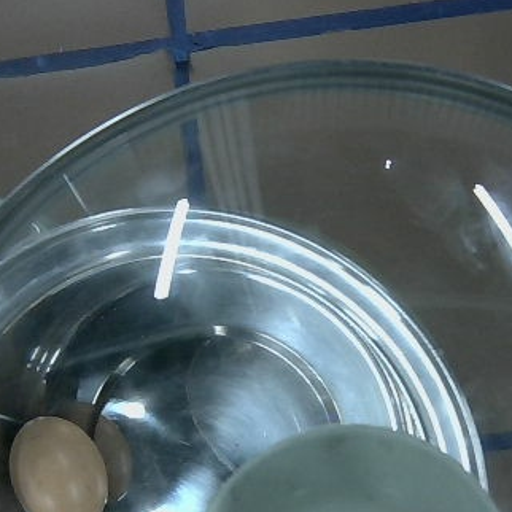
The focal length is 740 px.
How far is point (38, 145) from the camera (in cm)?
41.1
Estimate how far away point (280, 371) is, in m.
0.318
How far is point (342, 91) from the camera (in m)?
0.194
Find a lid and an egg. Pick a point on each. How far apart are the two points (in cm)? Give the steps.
Lid: at (279, 252), depth ≈ 26.1 cm
Egg: at (56, 465), depth ≈ 31.5 cm
Difference in the image plane ≈ 12.9 cm
Depth difference = 31.5 - 26.1 = 5.4 cm
Distance = √(difference in the image plane² + depth difference²) = √(12.9² + 5.4²) = 14.0 cm
